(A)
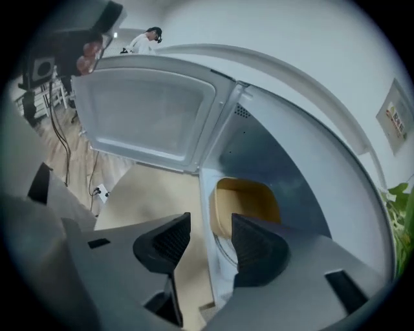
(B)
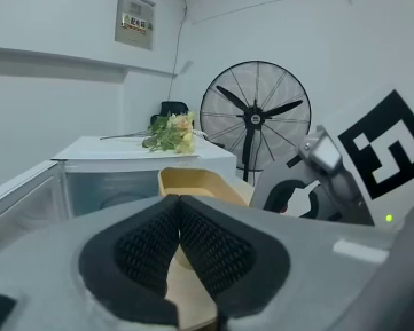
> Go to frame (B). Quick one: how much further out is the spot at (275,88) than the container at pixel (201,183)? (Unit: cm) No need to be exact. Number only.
76
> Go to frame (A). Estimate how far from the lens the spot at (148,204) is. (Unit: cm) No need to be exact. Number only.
20
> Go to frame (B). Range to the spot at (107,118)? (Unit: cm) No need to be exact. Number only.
139
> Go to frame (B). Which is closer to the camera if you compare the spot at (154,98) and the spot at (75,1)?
spot at (75,1)
